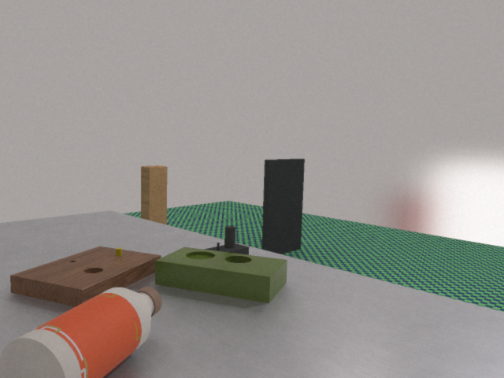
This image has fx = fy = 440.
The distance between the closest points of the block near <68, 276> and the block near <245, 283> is 27 millimeters.
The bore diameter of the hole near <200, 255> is 42 millimeters.
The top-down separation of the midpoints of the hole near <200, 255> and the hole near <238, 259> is 56 millimeters.
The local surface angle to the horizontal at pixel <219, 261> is 0°.
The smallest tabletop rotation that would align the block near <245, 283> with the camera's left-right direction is 19°.
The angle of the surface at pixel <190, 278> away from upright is 0°.
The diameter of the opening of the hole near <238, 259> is 37 millimeters.
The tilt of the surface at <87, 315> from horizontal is 17°.
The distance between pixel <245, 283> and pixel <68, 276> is 221 millimeters.
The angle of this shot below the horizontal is 7°.
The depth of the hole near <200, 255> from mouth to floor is 5 millimeters.
